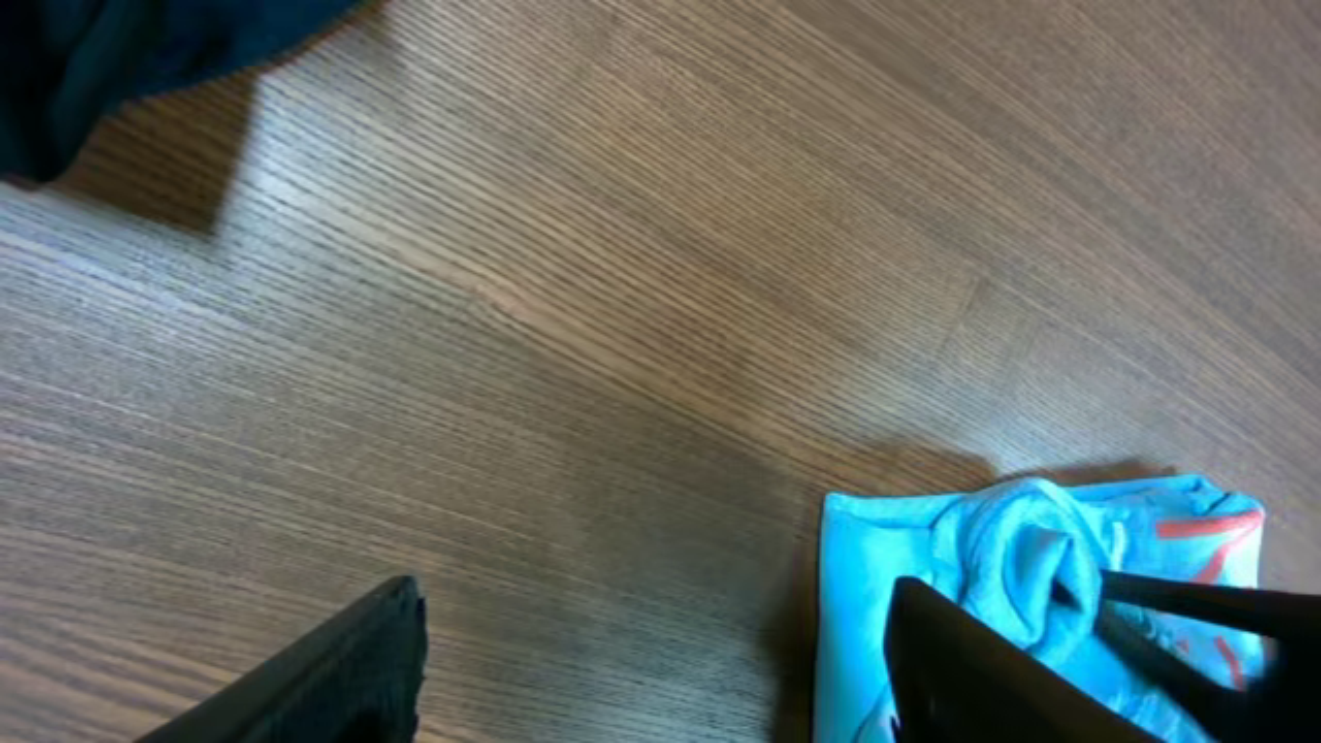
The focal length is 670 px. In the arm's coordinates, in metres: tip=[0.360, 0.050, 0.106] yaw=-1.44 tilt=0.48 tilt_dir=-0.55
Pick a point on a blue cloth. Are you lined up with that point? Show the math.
Blue cloth: pixel (1012, 545)
Spot straight below the gripper: (537, 448)
Error right in the image ≈ 0.180 m
Error up in the image ≈ -0.047 m
Image right, in the arm's axes = (cos(yaw), sin(yaw)) = (cos(-1.44), sin(-1.44)) = (0.130, -0.991)
Image up, in the arm's axes = (-sin(yaw), cos(yaw)) = (0.991, 0.130)
Move = error right · image right + error up · image up = 0.180 · (0.130, -0.991) + (-0.047) · (0.991, 0.130) = (-0.023, -0.184) m
Goal = tip + move = (0.360, 0.050) + (-0.023, -0.184) = (0.337, -0.134) m
Distance to move = √((-0.023)² + (-0.184)²) = 0.185 m
Lined up (within 0.02 m)? 0.185 ≥ 0.02, so no
